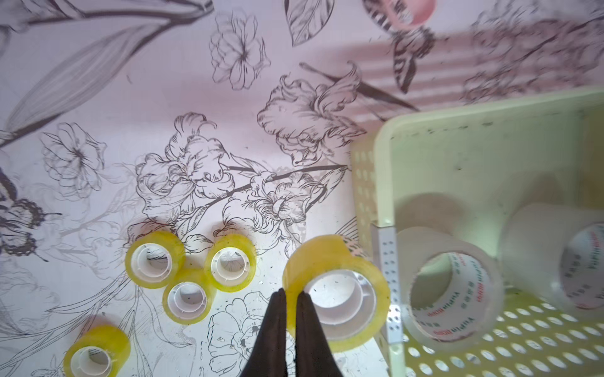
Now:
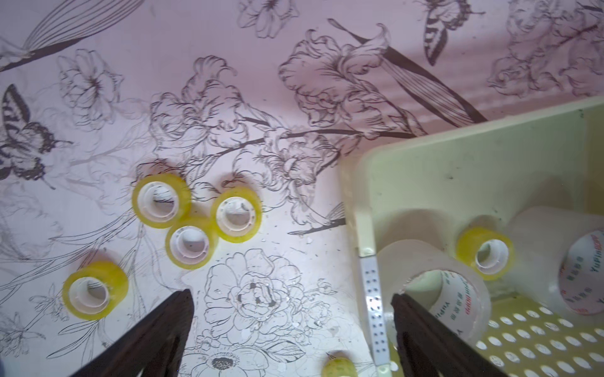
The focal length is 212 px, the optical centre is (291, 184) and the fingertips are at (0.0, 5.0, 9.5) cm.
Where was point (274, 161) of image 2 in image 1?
[262, 204]
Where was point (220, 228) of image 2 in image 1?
[216, 280]
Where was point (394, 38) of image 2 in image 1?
[365, 73]
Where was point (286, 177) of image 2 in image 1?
[276, 219]
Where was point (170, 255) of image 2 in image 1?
[168, 313]
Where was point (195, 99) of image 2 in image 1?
[178, 156]
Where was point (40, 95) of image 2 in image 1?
[26, 172]
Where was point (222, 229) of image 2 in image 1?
[218, 280]
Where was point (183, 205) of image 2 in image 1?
[177, 260]
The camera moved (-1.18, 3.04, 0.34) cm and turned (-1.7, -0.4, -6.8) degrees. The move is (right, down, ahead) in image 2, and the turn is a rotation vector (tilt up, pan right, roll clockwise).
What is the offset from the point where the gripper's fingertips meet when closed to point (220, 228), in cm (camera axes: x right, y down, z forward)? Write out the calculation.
In image 1: (216, 280)
Lens distortion: small, but non-square pixels can throw off triangulation
Depth by eye ≈ 19.4 cm
Right of the camera ≈ -6.5 cm
Down from the camera ≈ 3.8 cm
From the fingertips = (right, down, depth) − fingertips = (-6.5, 3.8, 19.4) − (0.0, 5.0, 9.5) = (-6.5, -1.2, 9.9) cm
Would the fingertips close on that exact spot? no
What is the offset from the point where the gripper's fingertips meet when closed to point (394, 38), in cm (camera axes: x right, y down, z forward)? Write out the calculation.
In image 1: (365, 73)
Lens distortion: small
With the camera's turn undone = (365, 73) rotated by (1.7, 0.4, 6.8) degrees = (381, 74)
Disparity in y = 74 − 38 = 36 px
Pixels from centre = 74 − 184 = -110 px
Depth = (focal length × move down − pixels from centre × move ahead) ÷ disparity = (212 × 3.04 − (-110) × 0.34) ÷ 36 = (644.48 − (-37.4)) ÷ 36 = 681.88 ÷ 36 = 18.9 cm
Right of the camera ≈ 9.2 cm
Down from the camera ≈ -12.3 cm
From the fingertips = (right, down, depth) − fingertips = (9.2, -12.3, 18.9) − (0.0, 5.0, 9.5) = (9.2, -17.3, 9.4) cm
Would the fingertips close on that exact spot? no
